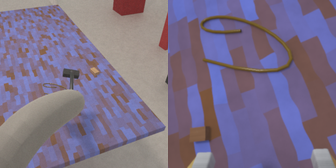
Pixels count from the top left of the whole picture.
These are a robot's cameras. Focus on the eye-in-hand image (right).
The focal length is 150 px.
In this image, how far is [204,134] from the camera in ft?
0.616

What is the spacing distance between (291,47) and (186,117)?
0.575 feet

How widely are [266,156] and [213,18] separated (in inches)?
8.72

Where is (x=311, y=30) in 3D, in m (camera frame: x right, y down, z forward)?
(0.082, -0.073, 0.193)

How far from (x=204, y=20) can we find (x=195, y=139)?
0.608 ft

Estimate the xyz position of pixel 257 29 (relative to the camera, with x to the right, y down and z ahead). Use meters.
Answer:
(0.009, -0.082, 0.219)

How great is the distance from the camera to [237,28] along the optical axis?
23.1cm

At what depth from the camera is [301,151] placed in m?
0.157

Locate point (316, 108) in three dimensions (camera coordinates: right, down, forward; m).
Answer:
(0.075, 0.029, 0.164)

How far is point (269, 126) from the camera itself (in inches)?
6.91

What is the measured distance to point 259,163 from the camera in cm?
16.8

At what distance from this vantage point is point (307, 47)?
0.616ft

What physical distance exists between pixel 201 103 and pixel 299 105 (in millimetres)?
135

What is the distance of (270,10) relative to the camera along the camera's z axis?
22.2 centimetres

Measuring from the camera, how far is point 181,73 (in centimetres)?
23.9

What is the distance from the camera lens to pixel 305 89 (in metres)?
0.174
